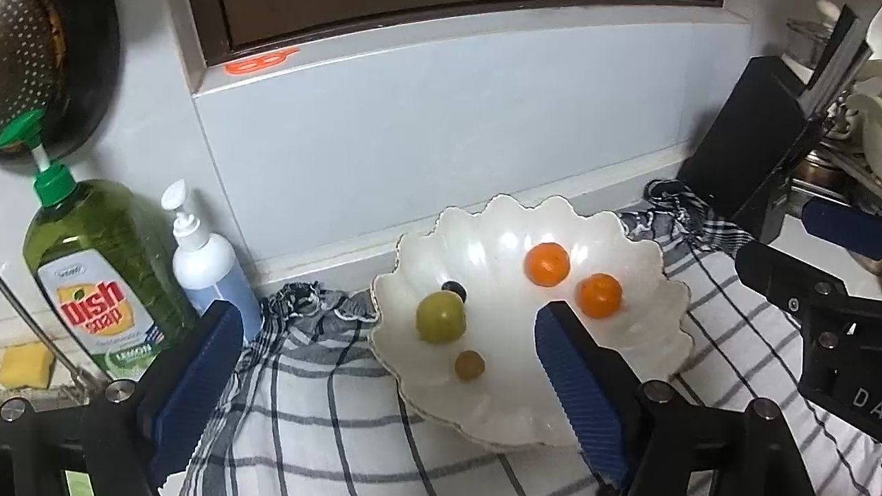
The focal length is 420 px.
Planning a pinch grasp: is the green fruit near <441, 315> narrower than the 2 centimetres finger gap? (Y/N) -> N
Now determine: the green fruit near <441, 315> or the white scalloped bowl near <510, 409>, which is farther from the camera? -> I'd go with the green fruit.
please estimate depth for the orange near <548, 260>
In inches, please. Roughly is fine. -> Maybe 16 inches.
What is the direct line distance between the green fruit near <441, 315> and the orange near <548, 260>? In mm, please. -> It comes to 130 millimetres.
